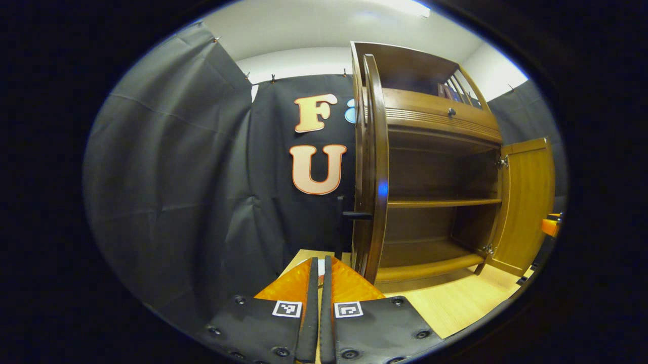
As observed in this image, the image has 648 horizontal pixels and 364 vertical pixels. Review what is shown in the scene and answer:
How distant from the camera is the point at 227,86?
70.4cm

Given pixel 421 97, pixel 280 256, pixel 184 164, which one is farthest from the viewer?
pixel 280 256

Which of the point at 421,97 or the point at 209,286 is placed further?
the point at 209,286

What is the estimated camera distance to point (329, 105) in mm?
935

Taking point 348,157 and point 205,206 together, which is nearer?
point 205,206

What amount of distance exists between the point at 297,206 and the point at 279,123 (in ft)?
2.047

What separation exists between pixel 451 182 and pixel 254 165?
109.1 centimetres

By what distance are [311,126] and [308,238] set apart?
823mm

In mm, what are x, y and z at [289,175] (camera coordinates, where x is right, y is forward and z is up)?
(-202, 971, 59)

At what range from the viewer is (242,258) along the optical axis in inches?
31.83

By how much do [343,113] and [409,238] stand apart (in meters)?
0.886

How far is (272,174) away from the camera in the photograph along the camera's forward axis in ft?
3.186

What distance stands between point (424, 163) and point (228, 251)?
111.0cm

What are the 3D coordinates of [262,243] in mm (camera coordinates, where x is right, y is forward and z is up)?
(-400, 952, -444)

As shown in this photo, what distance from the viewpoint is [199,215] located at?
23.50 inches

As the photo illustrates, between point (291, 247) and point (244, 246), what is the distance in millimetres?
319

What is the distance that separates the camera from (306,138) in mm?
966

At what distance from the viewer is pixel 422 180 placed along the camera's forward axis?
59.0 centimetres

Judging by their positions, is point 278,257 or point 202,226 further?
point 278,257

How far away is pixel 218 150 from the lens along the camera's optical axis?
73.0cm

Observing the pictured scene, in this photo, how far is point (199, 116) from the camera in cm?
55.7

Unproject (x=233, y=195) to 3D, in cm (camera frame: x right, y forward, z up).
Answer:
(-52.9, 84.9, -7.8)

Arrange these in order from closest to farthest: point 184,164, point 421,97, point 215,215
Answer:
1. point 421,97
2. point 184,164
3. point 215,215
